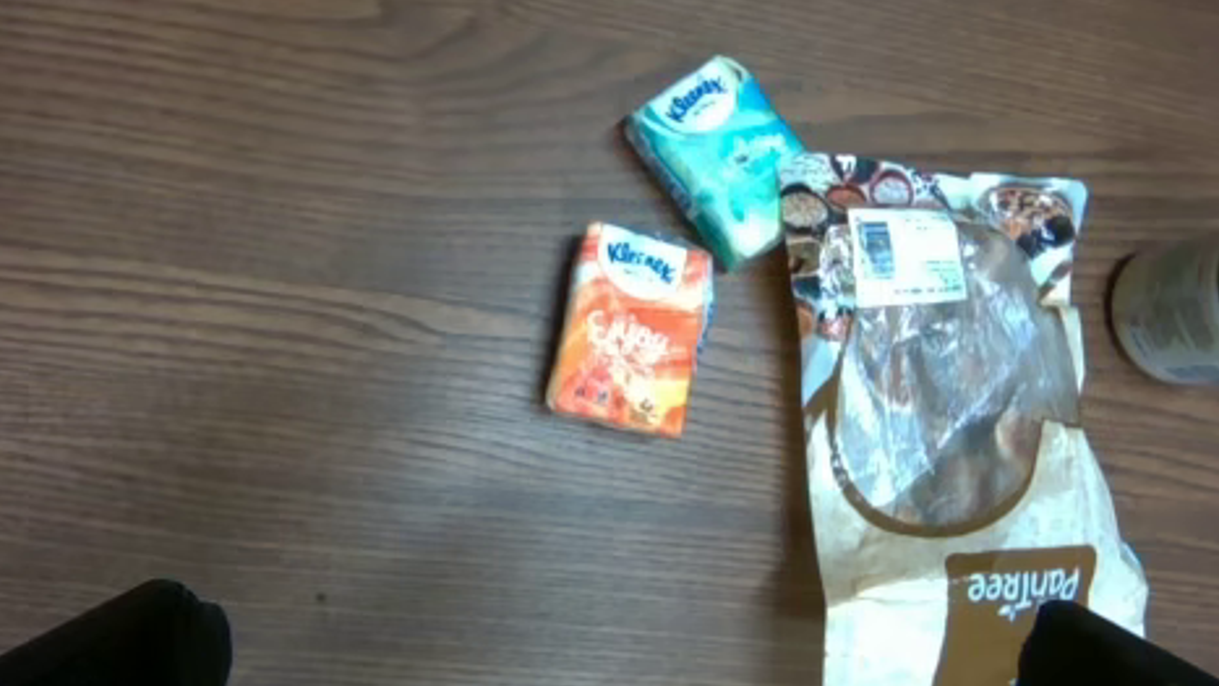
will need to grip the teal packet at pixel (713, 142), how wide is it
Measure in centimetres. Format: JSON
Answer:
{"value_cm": 7.4}
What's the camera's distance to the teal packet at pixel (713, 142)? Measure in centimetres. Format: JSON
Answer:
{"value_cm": 33.8}
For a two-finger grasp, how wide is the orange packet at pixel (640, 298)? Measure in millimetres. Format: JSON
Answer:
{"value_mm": 50}
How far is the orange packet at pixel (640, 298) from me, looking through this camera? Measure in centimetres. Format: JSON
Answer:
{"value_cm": 31.9}
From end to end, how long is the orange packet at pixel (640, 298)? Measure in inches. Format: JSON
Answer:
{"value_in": 2.8}
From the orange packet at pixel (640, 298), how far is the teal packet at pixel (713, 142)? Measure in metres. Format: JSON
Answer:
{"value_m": 0.072}
